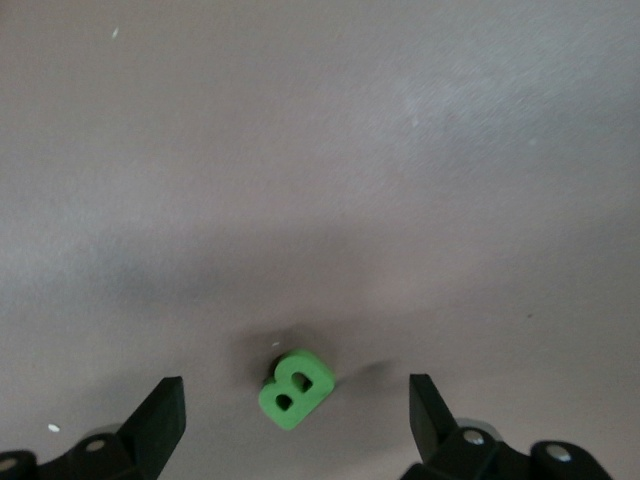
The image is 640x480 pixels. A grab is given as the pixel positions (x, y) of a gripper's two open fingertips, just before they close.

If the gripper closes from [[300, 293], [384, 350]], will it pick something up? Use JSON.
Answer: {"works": false, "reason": "misses"}

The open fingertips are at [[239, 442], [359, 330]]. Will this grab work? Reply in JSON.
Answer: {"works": true}

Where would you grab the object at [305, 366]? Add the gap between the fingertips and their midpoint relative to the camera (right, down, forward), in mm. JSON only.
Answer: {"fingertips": [[253, 348], [331, 418]], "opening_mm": 47, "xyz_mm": [-13, 63, 171]}

